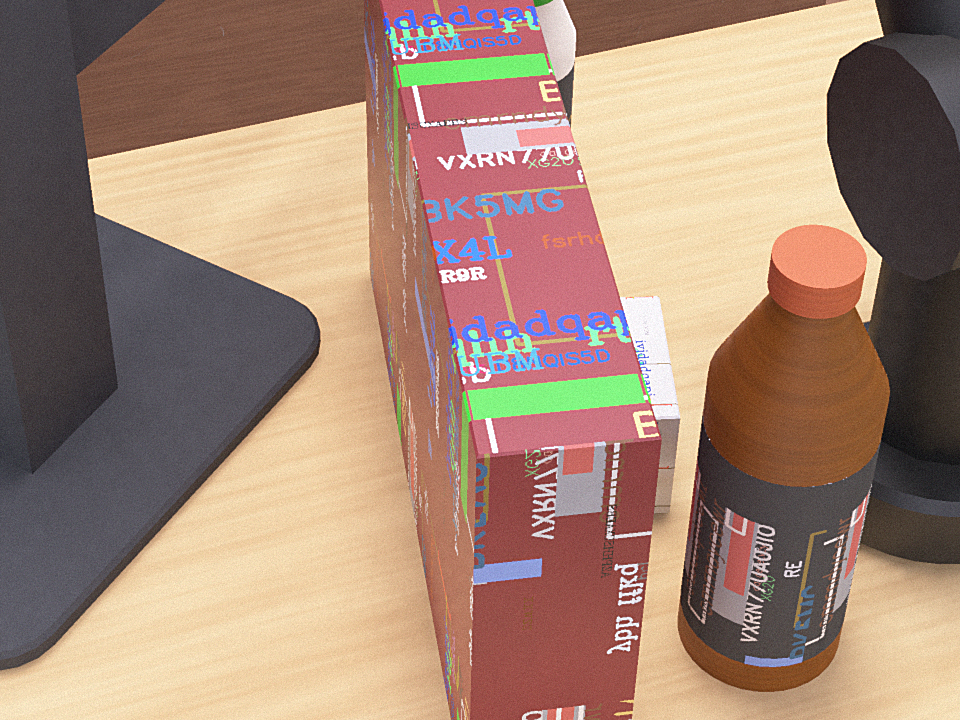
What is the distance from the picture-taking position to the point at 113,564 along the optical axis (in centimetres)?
85.3

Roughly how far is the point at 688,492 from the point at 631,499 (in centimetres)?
21.4

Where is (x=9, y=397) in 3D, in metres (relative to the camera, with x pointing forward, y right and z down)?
(0.857, -0.177, 0.014)

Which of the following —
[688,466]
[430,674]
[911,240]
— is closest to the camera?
[911,240]

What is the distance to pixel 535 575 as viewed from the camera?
2.307 feet

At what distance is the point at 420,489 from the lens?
846 millimetres

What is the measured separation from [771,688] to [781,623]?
38 millimetres

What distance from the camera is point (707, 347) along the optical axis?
0.954 m

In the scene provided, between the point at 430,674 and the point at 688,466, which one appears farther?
the point at 688,466

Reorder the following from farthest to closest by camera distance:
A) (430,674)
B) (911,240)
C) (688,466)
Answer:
(688,466) > (430,674) > (911,240)

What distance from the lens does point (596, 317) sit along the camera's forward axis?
0.704 metres

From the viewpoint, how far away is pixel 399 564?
86.7 centimetres

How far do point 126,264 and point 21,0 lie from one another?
0.732 feet

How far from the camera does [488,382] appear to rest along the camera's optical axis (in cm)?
68.3

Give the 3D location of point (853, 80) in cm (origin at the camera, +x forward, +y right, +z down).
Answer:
(78.0, 12.8, -9.6)

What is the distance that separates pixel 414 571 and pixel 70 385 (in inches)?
6.00

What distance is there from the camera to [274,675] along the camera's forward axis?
0.829 m

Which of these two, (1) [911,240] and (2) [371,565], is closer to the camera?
(1) [911,240]

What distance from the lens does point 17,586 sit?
33.21 inches

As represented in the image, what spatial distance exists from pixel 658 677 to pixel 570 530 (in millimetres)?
159

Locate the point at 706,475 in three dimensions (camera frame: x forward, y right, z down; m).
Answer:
(0.775, 0.077, 0.039)

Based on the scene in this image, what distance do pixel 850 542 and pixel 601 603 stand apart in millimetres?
112
